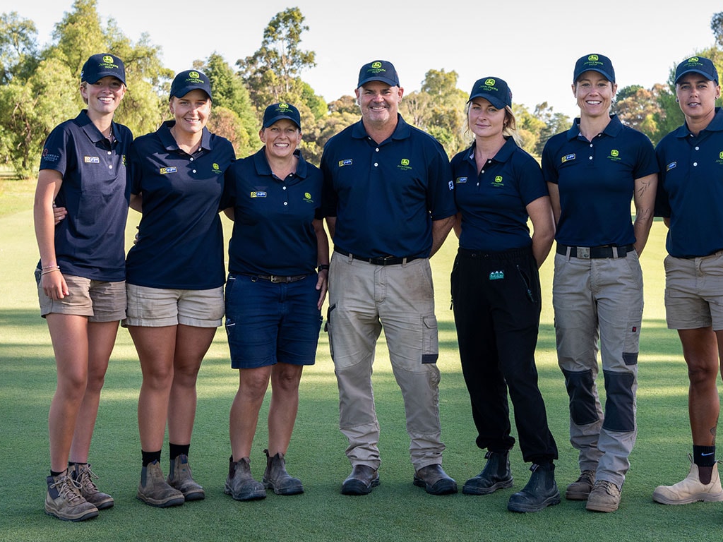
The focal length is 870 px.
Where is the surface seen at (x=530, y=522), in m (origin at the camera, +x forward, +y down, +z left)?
(4.11, 1.19, -0.80)

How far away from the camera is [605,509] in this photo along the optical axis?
419cm

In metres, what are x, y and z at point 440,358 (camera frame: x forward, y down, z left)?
(7.97, 0.80, -0.72)

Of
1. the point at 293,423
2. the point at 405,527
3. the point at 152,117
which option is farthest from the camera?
the point at 152,117

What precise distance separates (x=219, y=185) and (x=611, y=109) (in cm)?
224

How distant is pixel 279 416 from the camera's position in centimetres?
486

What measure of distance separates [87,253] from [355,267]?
141cm

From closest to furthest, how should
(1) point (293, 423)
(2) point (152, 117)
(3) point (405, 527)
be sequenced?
(3) point (405, 527) < (1) point (293, 423) < (2) point (152, 117)

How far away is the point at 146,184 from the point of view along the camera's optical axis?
4.57 metres

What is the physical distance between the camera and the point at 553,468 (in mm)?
4543

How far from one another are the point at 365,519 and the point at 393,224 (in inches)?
62.0

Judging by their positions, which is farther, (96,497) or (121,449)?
(121,449)

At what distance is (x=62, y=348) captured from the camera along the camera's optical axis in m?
4.33

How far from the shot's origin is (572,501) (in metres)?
4.47

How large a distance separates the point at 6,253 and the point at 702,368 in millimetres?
14828

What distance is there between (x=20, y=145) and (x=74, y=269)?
5214cm

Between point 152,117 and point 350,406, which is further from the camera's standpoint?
point 152,117

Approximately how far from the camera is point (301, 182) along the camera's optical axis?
4835 millimetres

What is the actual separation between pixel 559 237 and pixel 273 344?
166cm

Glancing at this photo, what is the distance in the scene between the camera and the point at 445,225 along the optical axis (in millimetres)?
4976

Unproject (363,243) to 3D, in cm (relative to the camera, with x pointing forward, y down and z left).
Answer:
(482, -15, -1)

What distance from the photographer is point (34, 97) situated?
53.2 m
